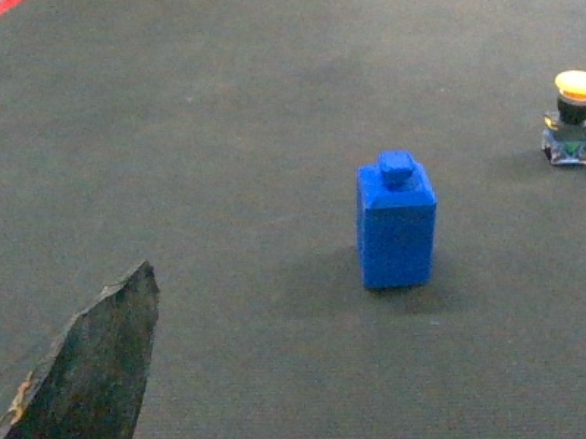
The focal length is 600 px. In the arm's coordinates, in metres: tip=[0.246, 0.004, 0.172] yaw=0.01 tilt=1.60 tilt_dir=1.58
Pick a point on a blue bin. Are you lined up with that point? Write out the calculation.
Blue bin: pixel (395, 193)
Spot straight below the gripper: below the image
Offset right in the image ≈ 0.021 m
Offset up in the image ≈ 0.238 m
Image right, in the arm's axes = (cos(yaw), sin(yaw)) = (cos(0.01), sin(0.01)) = (1.000, 0.010)
Image up, in the arm's axes = (-sin(yaw), cos(yaw)) = (-0.010, 1.000)
Move = offset right · image right + offset up · image up = 0.021 · (1.000, 0.010) + 0.238 · (-0.010, 1.000) = (0.019, 0.238) m
New position = tip + move = (0.246, 0.004) + (0.019, 0.238) = (0.265, 0.242) m
Length of the move = √(0.019² + 0.238²) = 0.239 m
Lined up (within 0.02 m)? 0.239 ≥ 0.02, so no
